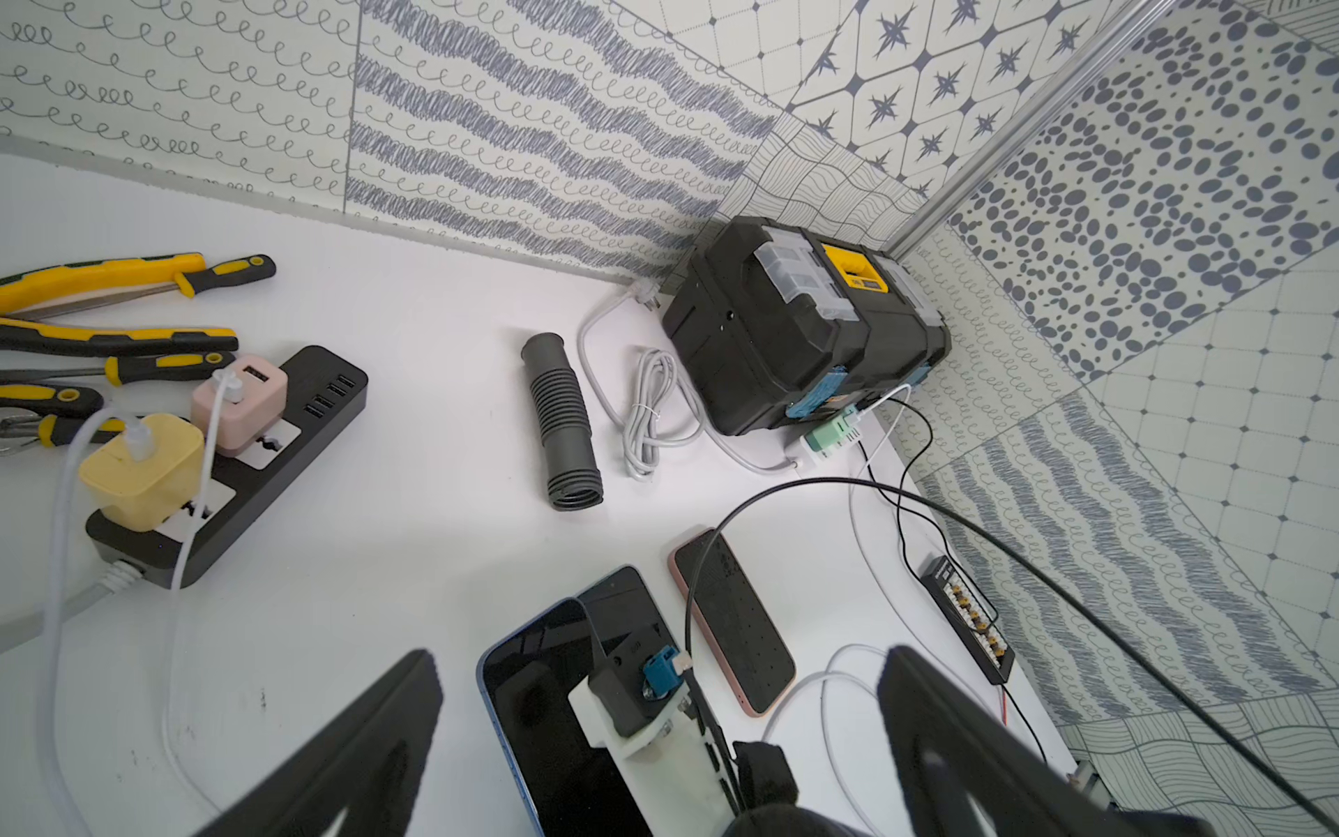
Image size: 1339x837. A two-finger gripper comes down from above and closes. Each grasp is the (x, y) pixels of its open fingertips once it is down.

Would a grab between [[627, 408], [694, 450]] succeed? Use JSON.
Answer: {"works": true}

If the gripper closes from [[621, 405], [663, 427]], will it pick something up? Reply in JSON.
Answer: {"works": true}

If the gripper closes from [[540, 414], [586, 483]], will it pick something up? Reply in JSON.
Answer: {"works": false, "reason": "too_narrow"}

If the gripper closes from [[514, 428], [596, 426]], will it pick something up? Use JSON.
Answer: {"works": true}

